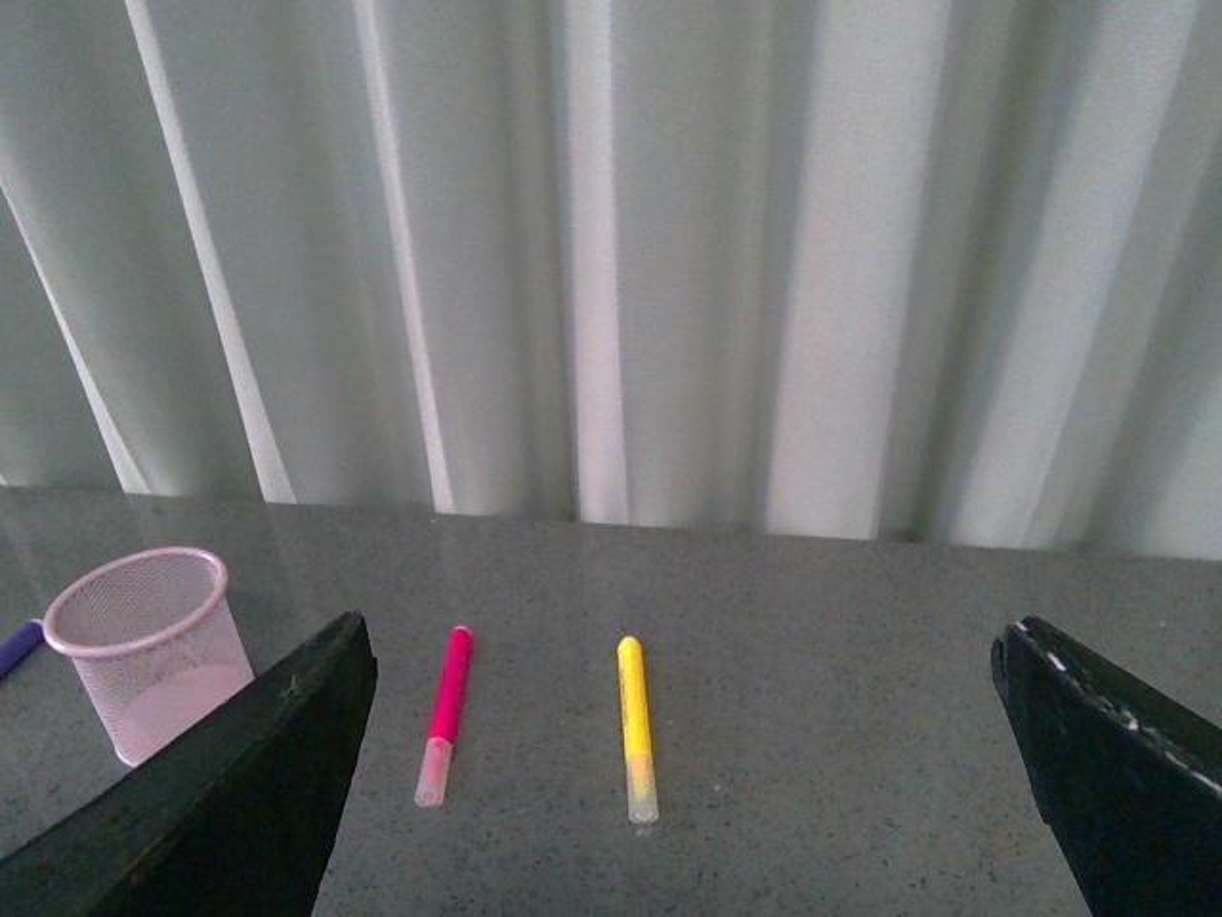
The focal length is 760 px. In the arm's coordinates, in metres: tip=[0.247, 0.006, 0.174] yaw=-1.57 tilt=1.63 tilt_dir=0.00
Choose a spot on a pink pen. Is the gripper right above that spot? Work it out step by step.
Pink pen: pixel (434, 768)
Going straight down, the gripper lands: below the image
Offset right in the image ≈ -0.117 m
Offset up in the image ≈ 0.225 m
Image right, in the arm's axes = (cos(yaw), sin(yaw)) = (cos(-1.57), sin(-1.57)) = (0.001, -1.000)
Image up, in the arm's axes = (-sin(yaw), cos(yaw)) = (1.000, 0.001)
Move = offset right · image right + offset up · image up = -0.117 · (0.001, -1.000) + 0.225 · (1.000, 0.001) = (0.225, 0.117) m
Goal = tip + move = (0.247, 0.006) + (0.225, 0.117) = (0.472, 0.123) m
Distance to move = √(0.225² + 0.117²) = 0.254 m
Lined up (within 0.02 m)? 0.254 ≥ 0.02, so no
